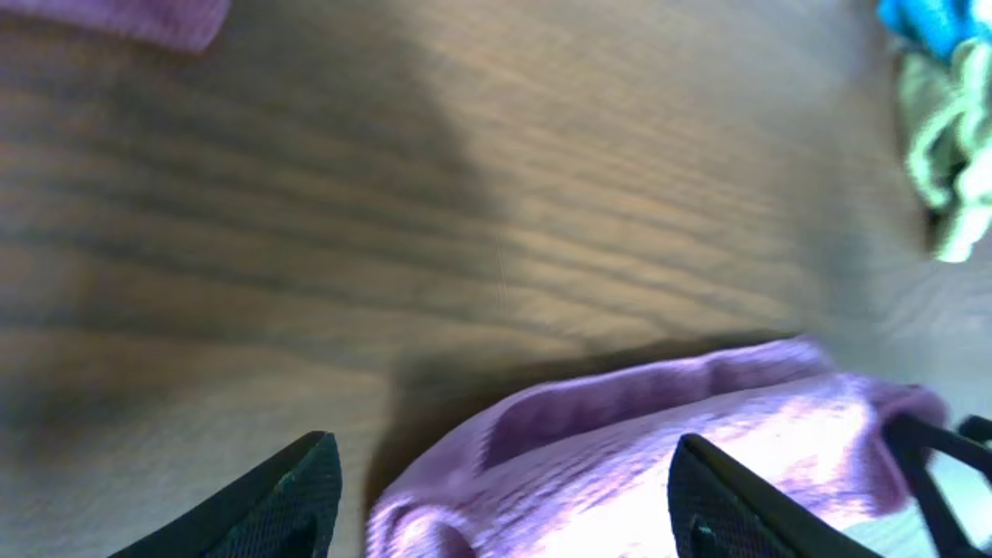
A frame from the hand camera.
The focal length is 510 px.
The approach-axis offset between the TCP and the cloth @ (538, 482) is 27 mm.
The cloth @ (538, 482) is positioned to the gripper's right.
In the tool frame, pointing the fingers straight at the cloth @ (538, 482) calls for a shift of 11 mm right and 36 mm down.
